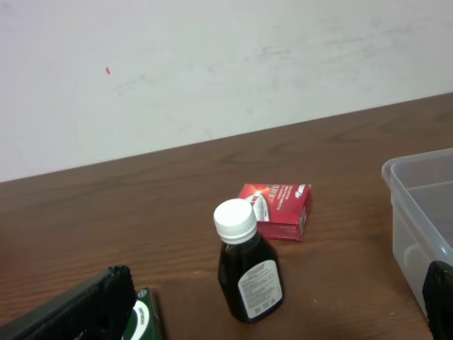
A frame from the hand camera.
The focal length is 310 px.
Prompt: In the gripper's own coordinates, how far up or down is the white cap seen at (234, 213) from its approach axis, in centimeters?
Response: Down 5.3 cm.

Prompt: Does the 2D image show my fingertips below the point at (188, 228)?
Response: Yes.

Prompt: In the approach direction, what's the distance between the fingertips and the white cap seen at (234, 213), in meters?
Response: Approximately 0.114 m.

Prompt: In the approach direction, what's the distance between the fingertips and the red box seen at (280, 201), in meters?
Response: Approximately 0.228 m.

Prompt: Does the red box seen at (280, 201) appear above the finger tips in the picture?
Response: Yes.

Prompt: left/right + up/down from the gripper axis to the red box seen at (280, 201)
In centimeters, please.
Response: Right 1.1 cm; down 11.3 cm.

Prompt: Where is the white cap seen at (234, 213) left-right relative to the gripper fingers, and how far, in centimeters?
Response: Left 2.6 cm.

